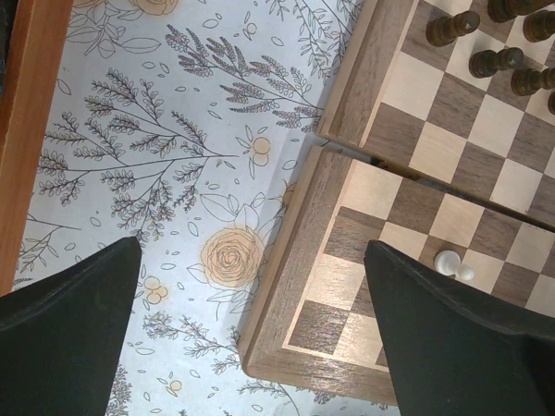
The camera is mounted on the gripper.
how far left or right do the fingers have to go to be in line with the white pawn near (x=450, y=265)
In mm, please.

Right by 119 mm

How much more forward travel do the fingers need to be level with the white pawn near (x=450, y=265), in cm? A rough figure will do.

4 cm

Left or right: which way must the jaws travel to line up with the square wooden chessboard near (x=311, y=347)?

Right

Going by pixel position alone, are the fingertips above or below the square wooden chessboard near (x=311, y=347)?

Above

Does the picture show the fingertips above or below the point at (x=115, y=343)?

Above

